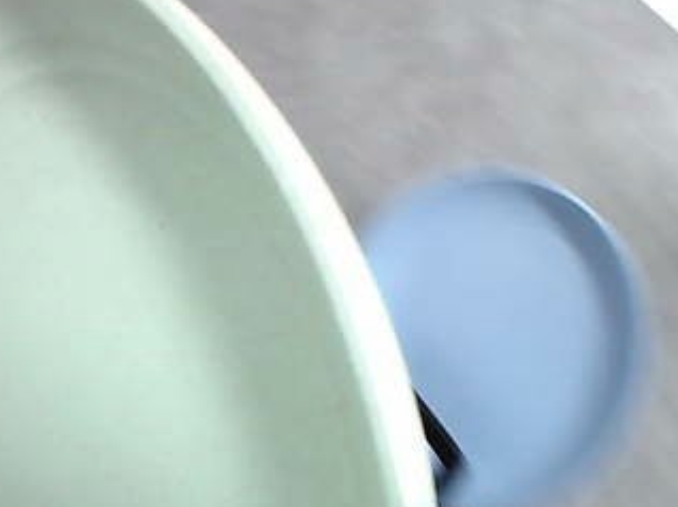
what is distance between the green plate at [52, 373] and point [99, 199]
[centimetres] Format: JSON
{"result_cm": 3.7}
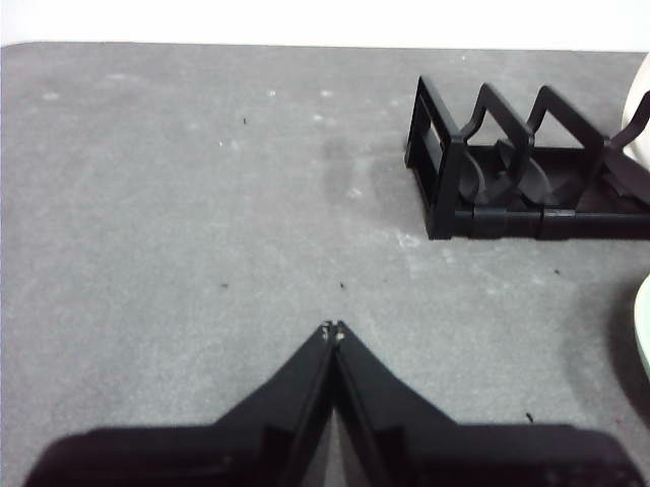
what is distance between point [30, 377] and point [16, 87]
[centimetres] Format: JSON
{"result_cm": 43.0}
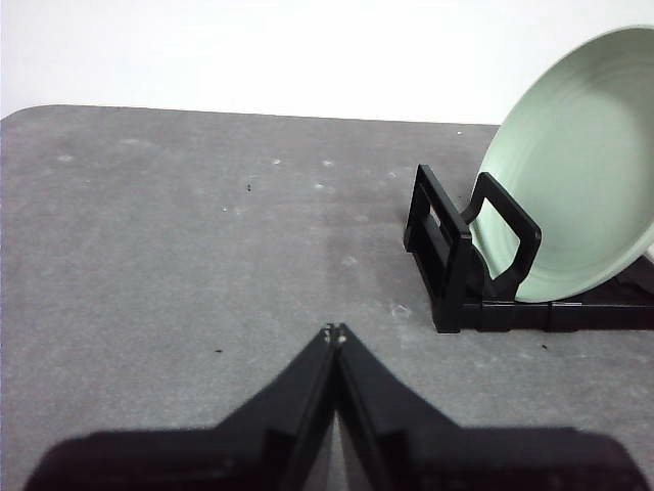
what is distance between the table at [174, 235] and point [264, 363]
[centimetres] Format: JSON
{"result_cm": 17.3}
